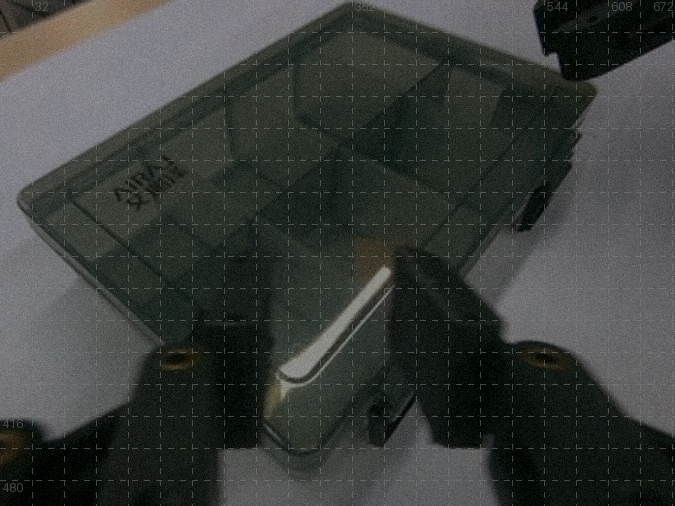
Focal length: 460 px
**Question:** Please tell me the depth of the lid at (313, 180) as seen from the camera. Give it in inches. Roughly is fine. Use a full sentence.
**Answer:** Measured from the camera, the lid at (313, 180) is 7 in away.

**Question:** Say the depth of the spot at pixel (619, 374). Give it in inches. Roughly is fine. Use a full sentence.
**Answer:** The spot at pixel (619, 374) appears at a camera distance of 7 in.

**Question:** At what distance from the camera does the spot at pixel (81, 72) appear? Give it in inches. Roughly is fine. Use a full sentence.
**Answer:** The spot at pixel (81, 72) appears at a camera distance of 11 in.

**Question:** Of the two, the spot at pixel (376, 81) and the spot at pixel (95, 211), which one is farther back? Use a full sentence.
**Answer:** Seen from the camera, of the spot at pixel (376, 81) and the spot at pixel (95, 211) the further one is the spot at pixel (376, 81).

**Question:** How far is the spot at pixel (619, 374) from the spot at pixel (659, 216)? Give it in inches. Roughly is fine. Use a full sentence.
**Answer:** The vector from the spot at pixel (619, 374) to the spot at pixel (659, 216) has a length of 4 in.

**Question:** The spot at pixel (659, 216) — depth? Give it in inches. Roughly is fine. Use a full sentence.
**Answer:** From the viewpoint of this photo, the spot at pixel (659, 216) is 9 in away.

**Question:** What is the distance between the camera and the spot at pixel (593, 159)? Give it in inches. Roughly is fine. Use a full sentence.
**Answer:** The depth at the spot at pixel (593, 159) is 10 in.

